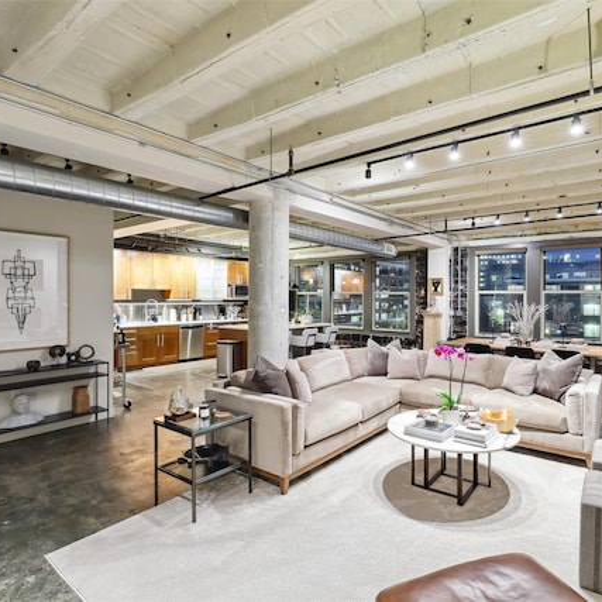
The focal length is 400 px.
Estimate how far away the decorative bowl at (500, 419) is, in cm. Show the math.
Endpoints: (480, 411), (513, 430)
True size ≈ 28.7 cm
Size in pixels = √((513 - 480)² + (430 - 411)²) = 38 px
Distance from the camera = focal length × true size / size in pixels = 400 × 28.7 / 38 = 302.1 cm
